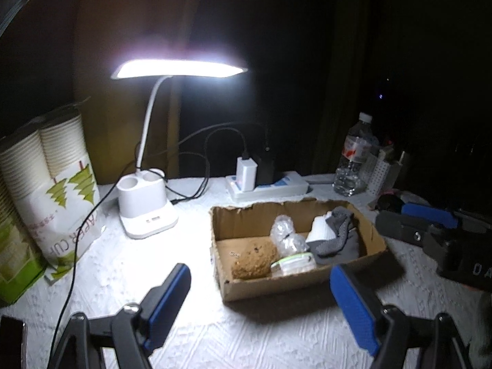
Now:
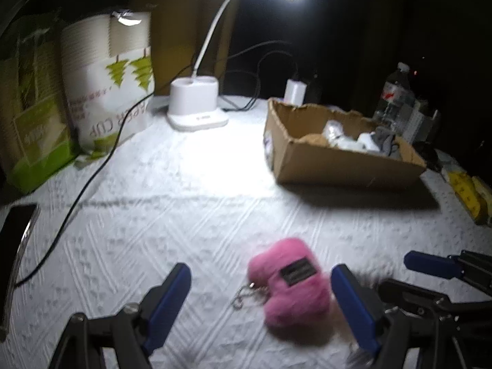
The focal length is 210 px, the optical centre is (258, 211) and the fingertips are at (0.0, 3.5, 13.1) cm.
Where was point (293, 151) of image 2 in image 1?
[231, 287]
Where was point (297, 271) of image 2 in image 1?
out of view
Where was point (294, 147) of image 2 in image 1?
[231, 285]
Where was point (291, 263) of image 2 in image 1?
out of view
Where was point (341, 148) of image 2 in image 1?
[283, 272]
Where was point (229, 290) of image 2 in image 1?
out of view
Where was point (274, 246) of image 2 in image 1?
out of view
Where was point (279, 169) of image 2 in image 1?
[223, 293]
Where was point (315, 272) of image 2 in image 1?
out of view
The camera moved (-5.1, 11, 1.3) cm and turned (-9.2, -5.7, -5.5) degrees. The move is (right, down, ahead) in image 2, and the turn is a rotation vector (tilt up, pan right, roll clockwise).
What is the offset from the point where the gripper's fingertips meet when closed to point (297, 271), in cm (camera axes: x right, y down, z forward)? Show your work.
In image 1: out of view, so can't triangulate
Depth by eye ≈ 14.7 cm
Right of the camera ≈ 2.9 cm
Down from the camera ≈ 4.4 cm
Offset = (right, down, depth) - fingertips = (2.9, 4.4, 14.7) - (0.0, 3.5, 13.1) = (2.9, 0.9, 1.6) cm
If I closed now, would that point be between the fingertips? maybe
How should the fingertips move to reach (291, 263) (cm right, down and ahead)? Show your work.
In image 1: out of view, so can't triangulate
Depth by eye ≈ 15.1 cm
Right of the camera = (x - centre x) * depth / focal length = (291 - 258) * 15.1 / 210 = 2.4 cm
Down from the camera = (y - centre y) * depth / focal length = (263 - 211) * 15.1 / 210 = 3.7 cm
Offset = (right, down, depth) - fingertips = (2.4, 3.7, 15.1) - (0.0, 3.5, 13.1) = (2.4, 0.2, 2.0) cm
If I closed now, would that point be between the fingertips? no
